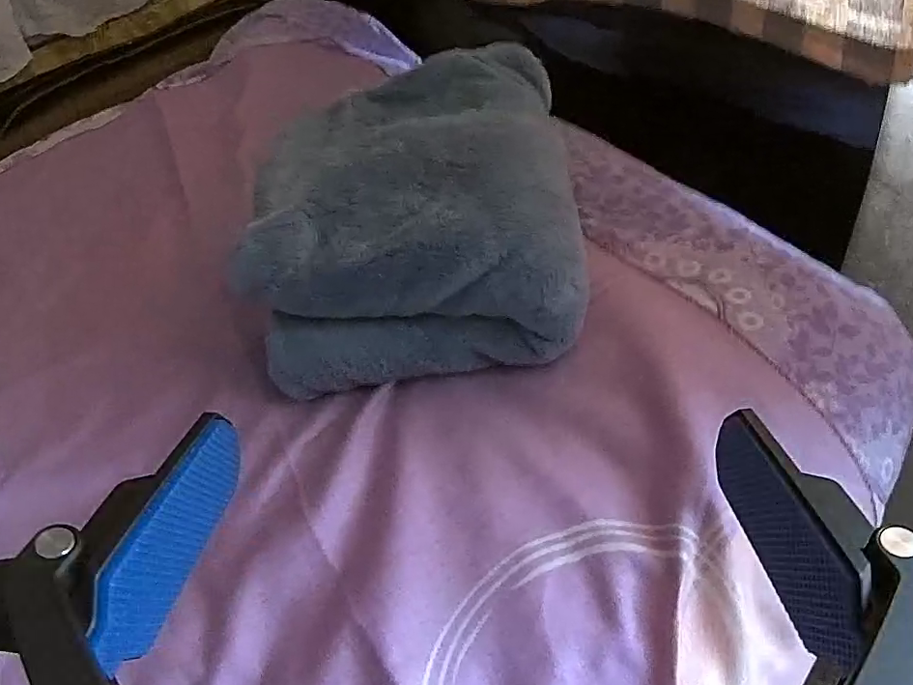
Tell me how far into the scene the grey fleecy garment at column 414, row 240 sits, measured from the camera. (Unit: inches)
~11.1 in
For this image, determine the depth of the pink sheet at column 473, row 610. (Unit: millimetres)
~198 mm
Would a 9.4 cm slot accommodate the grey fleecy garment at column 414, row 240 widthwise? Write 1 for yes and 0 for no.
0
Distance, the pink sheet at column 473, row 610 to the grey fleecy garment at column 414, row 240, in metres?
~0.167 m
